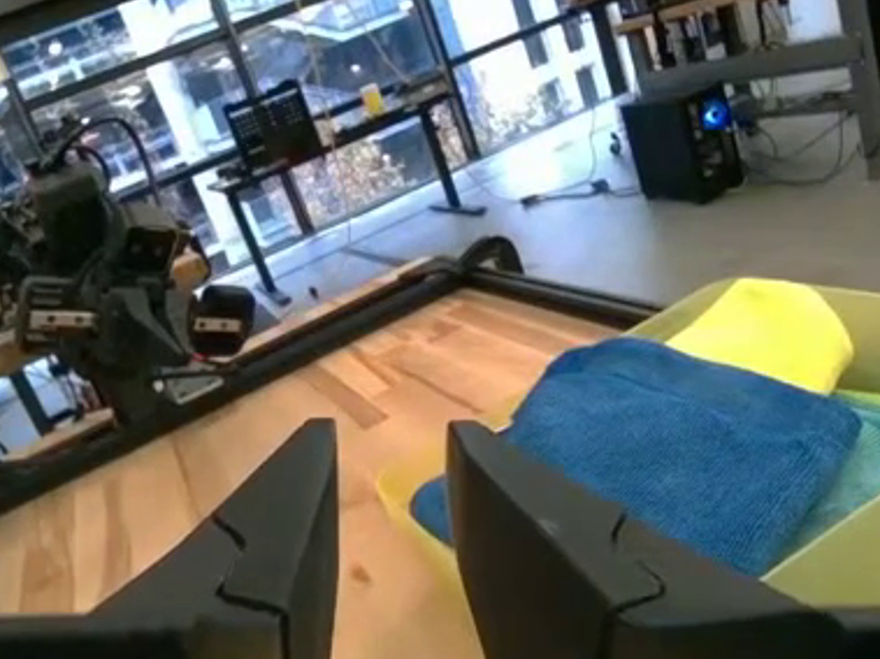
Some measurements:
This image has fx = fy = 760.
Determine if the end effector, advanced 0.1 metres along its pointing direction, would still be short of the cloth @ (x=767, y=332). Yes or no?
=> yes
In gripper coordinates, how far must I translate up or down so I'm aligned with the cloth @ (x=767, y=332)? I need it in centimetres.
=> down: 8.4 centimetres
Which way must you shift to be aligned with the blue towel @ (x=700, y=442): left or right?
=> right
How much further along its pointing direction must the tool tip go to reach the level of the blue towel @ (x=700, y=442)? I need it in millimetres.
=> 198 millimetres
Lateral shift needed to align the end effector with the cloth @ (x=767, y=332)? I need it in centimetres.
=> right: 20.9 centimetres
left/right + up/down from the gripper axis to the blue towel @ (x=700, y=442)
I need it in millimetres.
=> right: 149 millimetres and down: 110 millimetres
